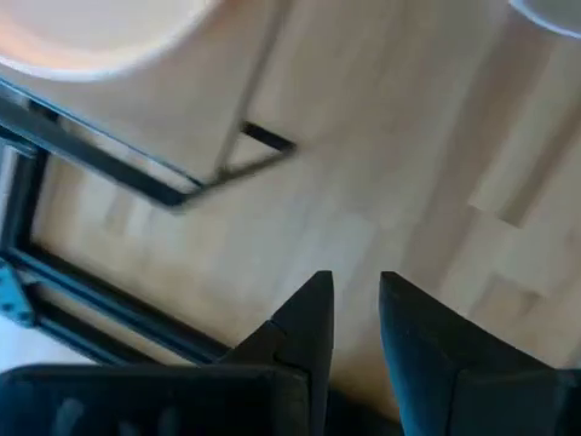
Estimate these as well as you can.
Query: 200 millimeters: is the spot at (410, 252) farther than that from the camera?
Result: Yep.
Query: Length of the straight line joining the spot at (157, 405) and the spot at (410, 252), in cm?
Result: They're about 30.5 centimeters apart.
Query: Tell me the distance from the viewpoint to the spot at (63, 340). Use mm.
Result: Looks like 411 millimeters.
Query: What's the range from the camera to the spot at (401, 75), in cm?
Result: 29.6 centimeters.
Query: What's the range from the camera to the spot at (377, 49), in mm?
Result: Its depth is about 297 millimeters.
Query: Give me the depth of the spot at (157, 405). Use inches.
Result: It's about 1.4 inches away.
